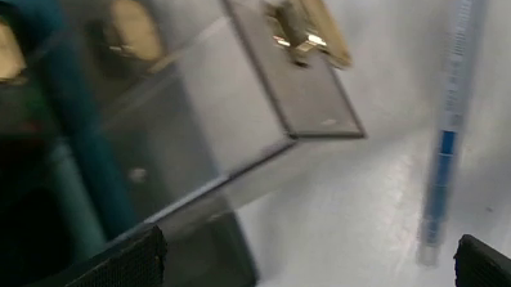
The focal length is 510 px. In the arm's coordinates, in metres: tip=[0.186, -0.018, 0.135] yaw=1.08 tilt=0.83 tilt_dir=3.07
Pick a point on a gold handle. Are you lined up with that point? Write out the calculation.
Gold handle: pixel (304, 30)
Where the gripper would land if it went straight down: (421, 187)
Error right in the picture ≈ -0.013 m
Error up in the picture ≈ 0.065 m
Picture right, in the arm's axes = (cos(yaw), sin(yaw)) = (cos(1.08), sin(1.08)) = (0.471, 0.882)
Picture up, in the arm's axes = (-sin(yaw), cos(yaw)) = (-0.882, 0.471)
Move = error right × picture right + error up × picture up = -0.013 × (0.471, 0.882) + 0.065 × (-0.882, 0.471) = (-0.063, 0.019) m
Target = tip + move = (0.186, -0.018) + (-0.063, 0.019) = (0.123, 0.001) m
Length of the move = √((-0.063)² + 0.019²) = 0.066 m
Lined up (within 0.02 m)? 0.066 ≥ 0.02, so no
